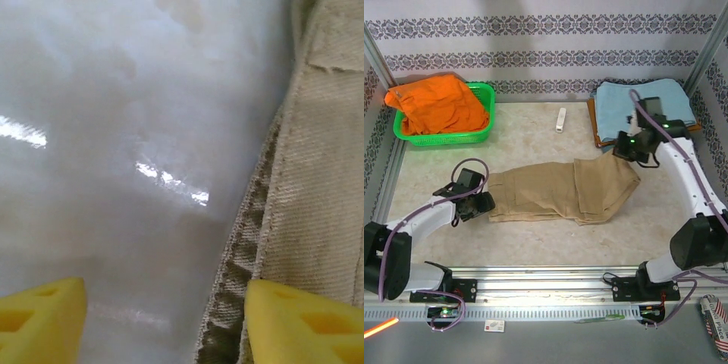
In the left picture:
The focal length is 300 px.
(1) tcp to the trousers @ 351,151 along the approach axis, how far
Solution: ~0.034 m
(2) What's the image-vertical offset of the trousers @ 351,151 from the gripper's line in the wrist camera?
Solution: up 0.035 m
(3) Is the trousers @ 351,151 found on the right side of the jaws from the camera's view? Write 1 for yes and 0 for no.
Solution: 1
